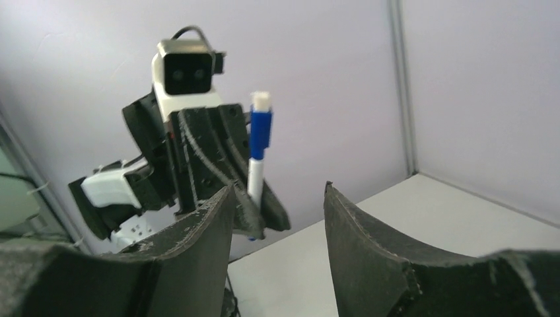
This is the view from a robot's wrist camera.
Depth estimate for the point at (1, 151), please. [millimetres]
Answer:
Roughly 587 millimetres from the viewpoint.
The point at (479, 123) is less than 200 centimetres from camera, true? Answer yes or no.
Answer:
Yes.
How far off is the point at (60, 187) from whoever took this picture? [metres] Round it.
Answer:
About 0.66 metres from the camera.
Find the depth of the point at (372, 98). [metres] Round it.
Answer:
Somewhere near 0.91 metres.
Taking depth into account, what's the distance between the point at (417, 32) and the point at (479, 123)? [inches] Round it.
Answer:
12 inches or so.
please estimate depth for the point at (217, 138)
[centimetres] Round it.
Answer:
It's roughly 23 centimetres from the lens.
